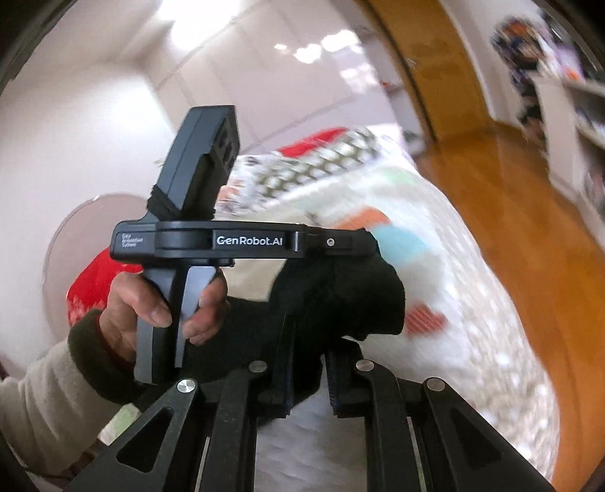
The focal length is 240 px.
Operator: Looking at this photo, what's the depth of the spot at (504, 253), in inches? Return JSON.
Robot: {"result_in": 28.9}
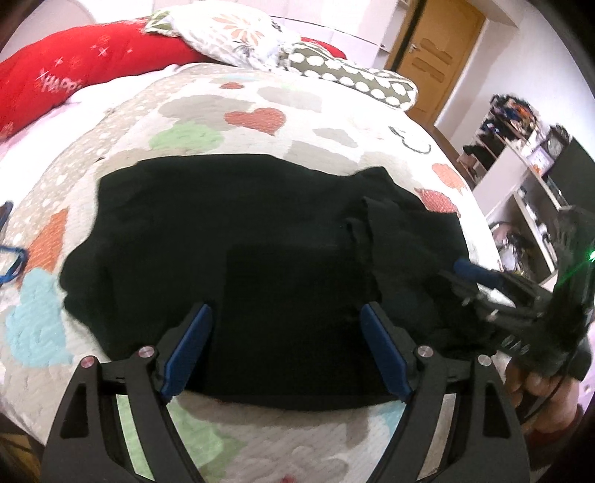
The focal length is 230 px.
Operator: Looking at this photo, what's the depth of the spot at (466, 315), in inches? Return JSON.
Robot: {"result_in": 5.0}
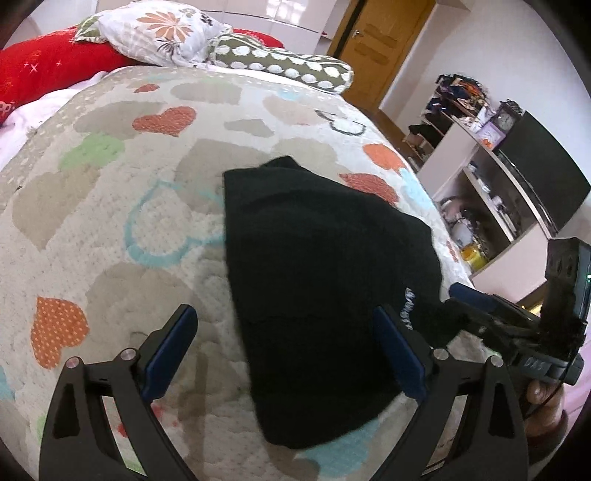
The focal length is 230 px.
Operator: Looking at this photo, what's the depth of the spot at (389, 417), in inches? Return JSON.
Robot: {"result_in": 4.7}
